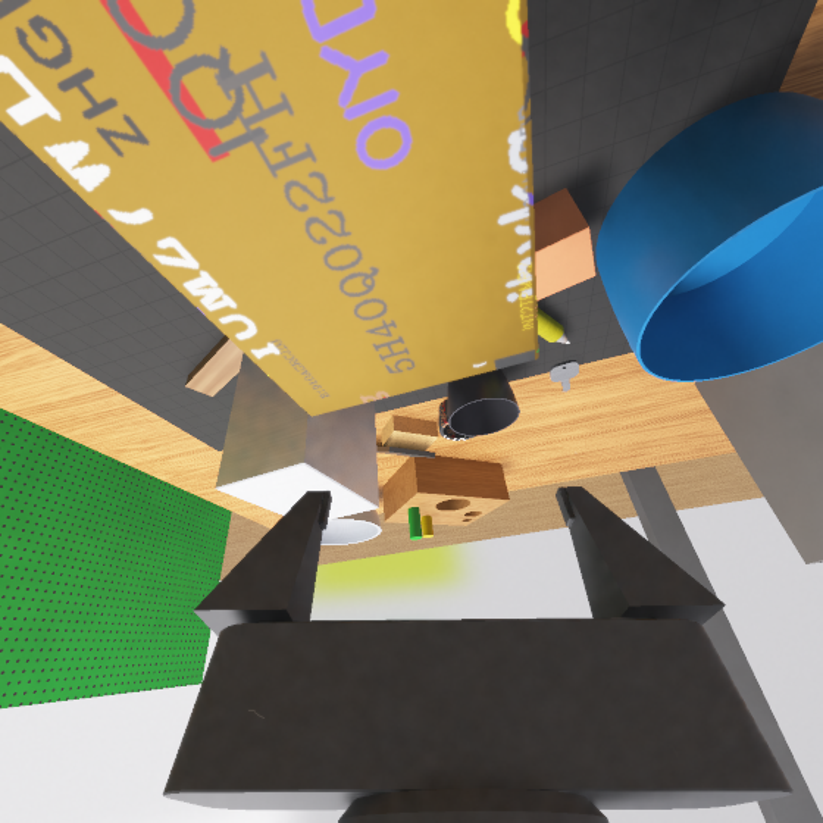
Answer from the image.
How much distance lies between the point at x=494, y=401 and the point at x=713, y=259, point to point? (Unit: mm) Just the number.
187
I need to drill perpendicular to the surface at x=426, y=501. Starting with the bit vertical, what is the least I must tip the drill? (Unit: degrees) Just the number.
2
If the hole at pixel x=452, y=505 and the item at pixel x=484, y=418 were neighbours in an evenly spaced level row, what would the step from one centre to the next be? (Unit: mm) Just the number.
215
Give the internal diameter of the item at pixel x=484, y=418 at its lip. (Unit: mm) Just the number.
58
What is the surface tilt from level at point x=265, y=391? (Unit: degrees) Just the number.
90
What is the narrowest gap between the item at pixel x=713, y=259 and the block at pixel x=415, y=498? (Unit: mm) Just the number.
281
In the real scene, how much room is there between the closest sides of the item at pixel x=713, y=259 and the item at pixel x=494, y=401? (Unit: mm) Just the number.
92
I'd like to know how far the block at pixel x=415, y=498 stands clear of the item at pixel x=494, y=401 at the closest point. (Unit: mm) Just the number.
138
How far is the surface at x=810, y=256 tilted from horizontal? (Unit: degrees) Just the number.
86
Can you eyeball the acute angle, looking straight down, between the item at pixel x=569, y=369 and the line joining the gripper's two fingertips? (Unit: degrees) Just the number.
70
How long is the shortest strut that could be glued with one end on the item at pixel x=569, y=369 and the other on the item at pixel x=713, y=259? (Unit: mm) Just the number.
76
